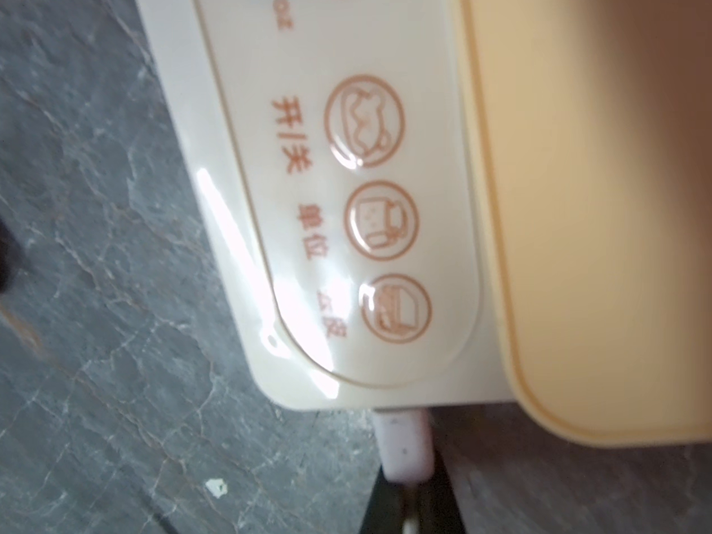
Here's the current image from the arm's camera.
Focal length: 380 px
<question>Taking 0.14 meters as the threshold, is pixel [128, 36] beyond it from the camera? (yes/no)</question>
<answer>no</answer>
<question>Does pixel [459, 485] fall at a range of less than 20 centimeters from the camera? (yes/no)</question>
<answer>yes</answer>
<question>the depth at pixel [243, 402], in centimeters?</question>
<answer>11 centimeters</answer>
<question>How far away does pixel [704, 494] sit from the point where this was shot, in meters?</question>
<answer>0.08 meters</answer>
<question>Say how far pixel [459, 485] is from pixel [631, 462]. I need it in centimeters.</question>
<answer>4 centimeters</answer>
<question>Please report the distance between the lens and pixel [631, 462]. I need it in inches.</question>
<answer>3 inches</answer>
